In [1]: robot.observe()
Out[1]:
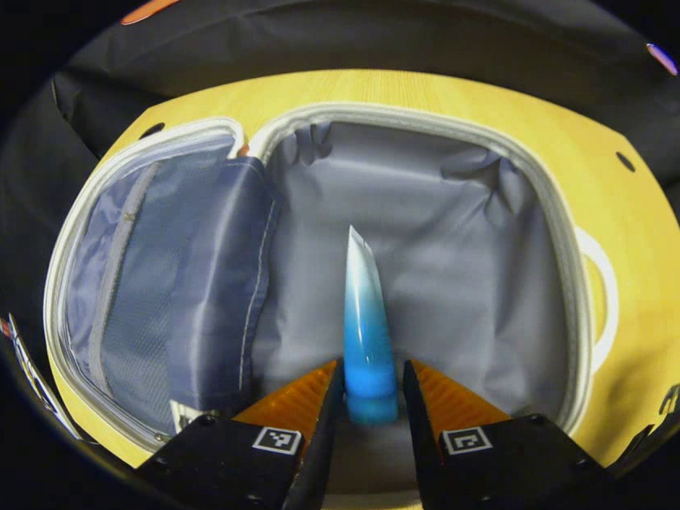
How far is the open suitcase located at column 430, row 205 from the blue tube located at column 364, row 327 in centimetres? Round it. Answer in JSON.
{"estimate_cm": 12}
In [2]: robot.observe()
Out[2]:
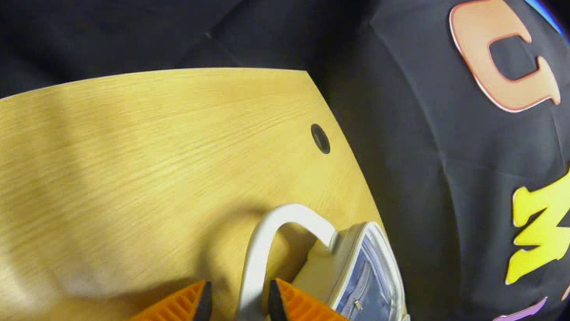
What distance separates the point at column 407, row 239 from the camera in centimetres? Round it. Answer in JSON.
{"estimate_cm": 52}
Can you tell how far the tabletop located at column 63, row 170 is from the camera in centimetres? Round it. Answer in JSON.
{"estimate_cm": 9}
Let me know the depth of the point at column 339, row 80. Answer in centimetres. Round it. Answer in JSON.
{"estimate_cm": 46}
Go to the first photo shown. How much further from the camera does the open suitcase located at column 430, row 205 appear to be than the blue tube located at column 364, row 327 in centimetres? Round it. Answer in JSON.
{"estimate_cm": 6}
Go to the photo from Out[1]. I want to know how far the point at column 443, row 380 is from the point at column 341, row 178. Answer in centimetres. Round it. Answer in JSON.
{"estimate_cm": 18}
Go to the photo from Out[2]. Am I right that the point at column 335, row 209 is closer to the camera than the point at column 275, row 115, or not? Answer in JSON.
{"estimate": false}
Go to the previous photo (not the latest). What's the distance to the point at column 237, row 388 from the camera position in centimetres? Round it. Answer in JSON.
{"estimate_cm": 12}
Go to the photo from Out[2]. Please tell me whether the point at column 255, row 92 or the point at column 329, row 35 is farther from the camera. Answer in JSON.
{"estimate": "point at column 329, row 35"}
